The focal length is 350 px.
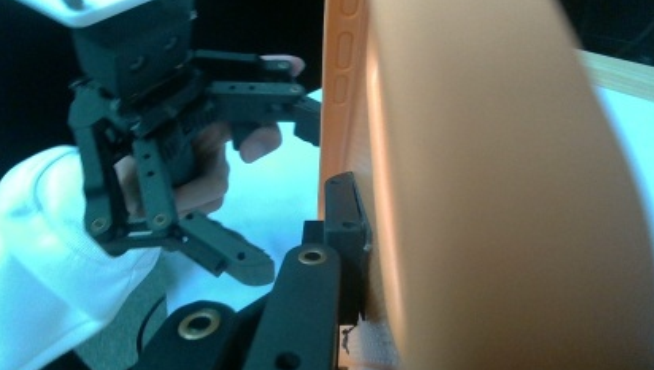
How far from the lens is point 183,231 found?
5.39 inches

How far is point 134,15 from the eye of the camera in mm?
146

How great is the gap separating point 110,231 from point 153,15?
0.316ft

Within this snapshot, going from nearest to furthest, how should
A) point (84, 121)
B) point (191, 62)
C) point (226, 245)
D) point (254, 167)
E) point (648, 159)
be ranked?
1. point (226, 245)
2. point (84, 121)
3. point (191, 62)
4. point (648, 159)
5. point (254, 167)

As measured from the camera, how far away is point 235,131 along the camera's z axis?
0.628 feet

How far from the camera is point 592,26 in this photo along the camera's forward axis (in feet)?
4.162

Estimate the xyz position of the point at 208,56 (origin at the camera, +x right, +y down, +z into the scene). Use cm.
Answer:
(-6.5, -7.1, 18.9)

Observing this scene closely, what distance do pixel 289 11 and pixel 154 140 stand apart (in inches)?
36.64

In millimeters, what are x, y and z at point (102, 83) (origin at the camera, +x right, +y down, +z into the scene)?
(-105, -47, 159)

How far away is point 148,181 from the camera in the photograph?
0.141 meters

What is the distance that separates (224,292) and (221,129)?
0.164 m

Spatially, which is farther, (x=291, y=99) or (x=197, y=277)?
(x=197, y=277)

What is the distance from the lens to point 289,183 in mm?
390

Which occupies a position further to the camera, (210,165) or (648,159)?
(648,159)

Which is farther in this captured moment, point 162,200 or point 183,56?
point 183,56

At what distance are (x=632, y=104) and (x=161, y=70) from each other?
0.430 metres

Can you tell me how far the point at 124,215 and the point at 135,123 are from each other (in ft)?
0.154

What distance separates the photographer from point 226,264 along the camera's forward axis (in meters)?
0.132

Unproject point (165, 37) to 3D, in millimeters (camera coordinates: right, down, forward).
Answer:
(-76, -70, 161)

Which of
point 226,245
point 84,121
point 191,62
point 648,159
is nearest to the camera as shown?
point 226,245

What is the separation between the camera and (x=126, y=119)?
15.8cm

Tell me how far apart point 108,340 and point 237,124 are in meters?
1.037

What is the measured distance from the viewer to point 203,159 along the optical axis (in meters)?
0.195
